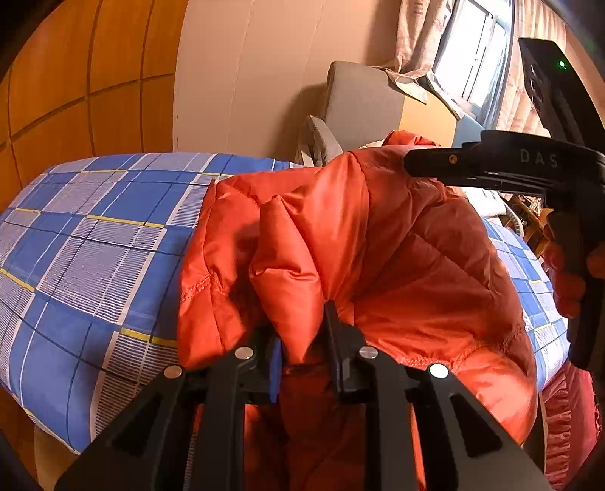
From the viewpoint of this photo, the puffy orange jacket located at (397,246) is 0.133 meters away.
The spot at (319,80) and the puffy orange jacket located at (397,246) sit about 1.378 meters from each other.
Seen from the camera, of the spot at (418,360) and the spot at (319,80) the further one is the spot at (319,80).
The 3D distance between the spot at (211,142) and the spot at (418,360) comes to 1.590 meters.
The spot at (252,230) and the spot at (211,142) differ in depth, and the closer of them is the spot at (252,230).
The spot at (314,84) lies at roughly 1.093 meters from the camera.
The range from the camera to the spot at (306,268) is 0.104 meters.
